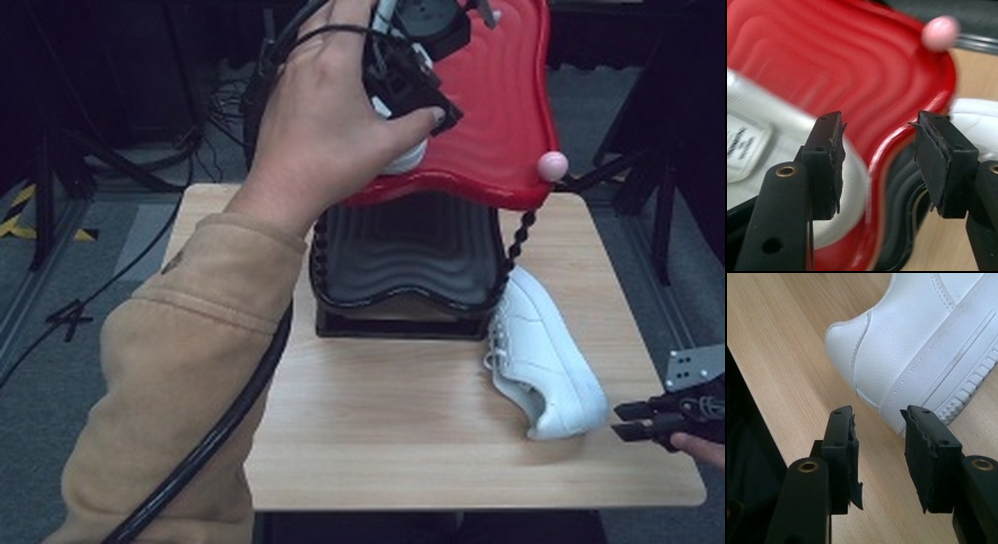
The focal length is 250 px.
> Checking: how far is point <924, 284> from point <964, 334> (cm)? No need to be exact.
About 4 centimetres apart.
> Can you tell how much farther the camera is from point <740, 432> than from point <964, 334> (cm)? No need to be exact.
17 centimetres farther.
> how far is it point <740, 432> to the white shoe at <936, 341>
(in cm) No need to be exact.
Best guess: 26 centimetres.
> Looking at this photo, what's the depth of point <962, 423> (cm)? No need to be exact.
Around 20 centimetres.
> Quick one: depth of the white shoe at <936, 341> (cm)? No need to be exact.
The white shoe at <936, 341> sits about 13 centimetres away.
